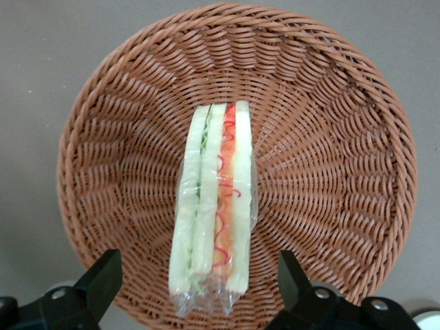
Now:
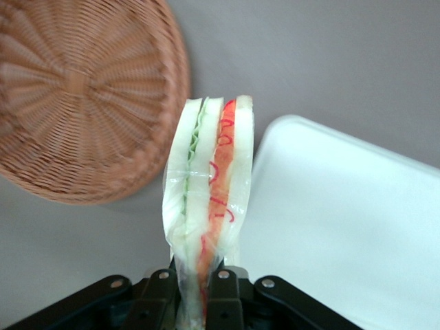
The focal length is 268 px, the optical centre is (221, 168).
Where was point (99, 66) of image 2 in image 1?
[267, 179]
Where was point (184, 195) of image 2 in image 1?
moved
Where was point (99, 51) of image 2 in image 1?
[276, 164]
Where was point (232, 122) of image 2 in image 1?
moved
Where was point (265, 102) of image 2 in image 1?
[428, 286]
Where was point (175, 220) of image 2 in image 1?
moved
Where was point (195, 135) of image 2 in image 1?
moved
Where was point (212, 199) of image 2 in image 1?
moved
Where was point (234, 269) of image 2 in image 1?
on the gripper
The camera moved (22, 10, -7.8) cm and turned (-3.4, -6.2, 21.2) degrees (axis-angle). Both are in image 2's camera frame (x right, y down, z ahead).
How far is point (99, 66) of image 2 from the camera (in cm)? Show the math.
In image 1: (267, 179)
Lens distortion: small
Without the rotation = (267, 179) rotated by (3.4, 6.2, -21.2) degrees = (295, 140)
Parallax in x = 295 - 99 = 196 px
Pixels from centre = 295 - 221 = 74 px
Depth = (focal length * move right - pixels from centre * move ahead) / parallax = (268 * 22 - 74 * (-7.8)) / 196 = (5896 - (-577.2)) / 196 = 6473.2 / 196 = 33.0 cm
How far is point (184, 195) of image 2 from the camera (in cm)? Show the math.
In image 1: it moved, so can't triangulate
Depth: about 13.5 cm
